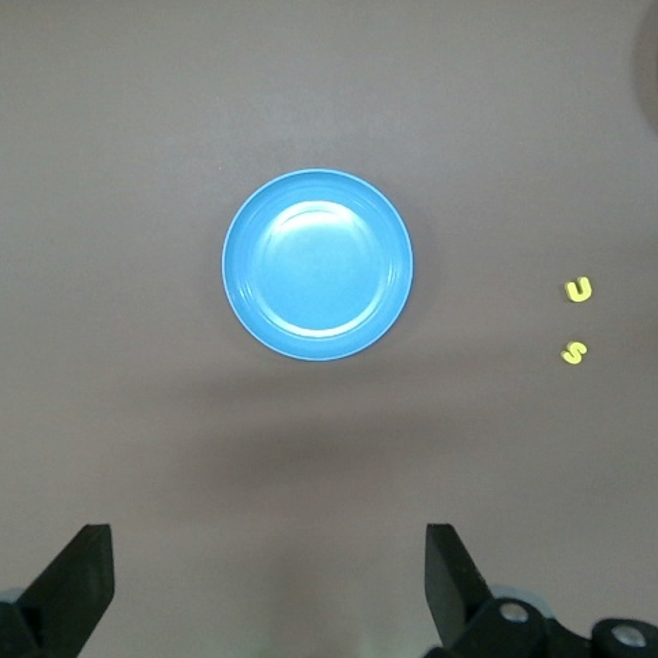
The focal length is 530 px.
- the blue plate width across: 196 millimetres
